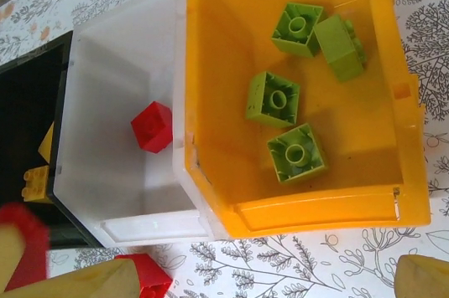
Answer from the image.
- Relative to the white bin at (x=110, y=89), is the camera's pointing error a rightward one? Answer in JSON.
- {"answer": "yes"}
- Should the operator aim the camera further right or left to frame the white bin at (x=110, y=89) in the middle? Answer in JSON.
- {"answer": "left"}
